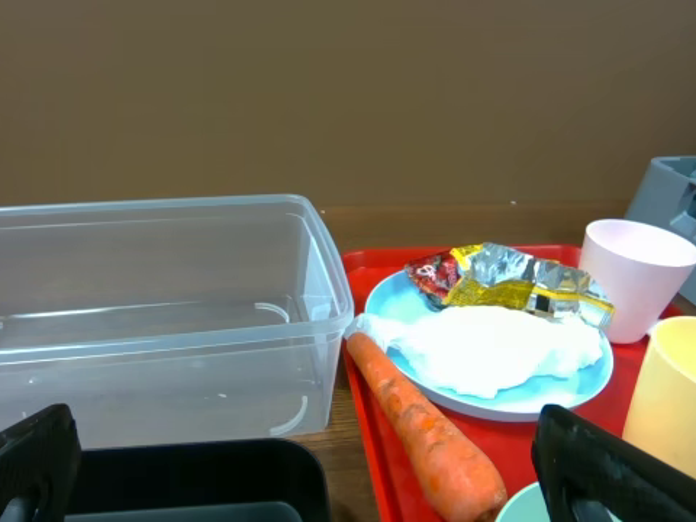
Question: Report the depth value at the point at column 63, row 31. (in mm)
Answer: 475 millimetres or so.

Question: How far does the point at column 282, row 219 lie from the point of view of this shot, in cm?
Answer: 38.8 centimetres from the camera.

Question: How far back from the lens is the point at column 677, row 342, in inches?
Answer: It's 11.2 inches away.

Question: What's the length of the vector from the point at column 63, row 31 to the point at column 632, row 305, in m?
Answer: About 0.599 metres apart.

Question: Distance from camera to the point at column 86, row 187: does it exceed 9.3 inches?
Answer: yes

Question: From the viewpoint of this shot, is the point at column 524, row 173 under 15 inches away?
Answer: no

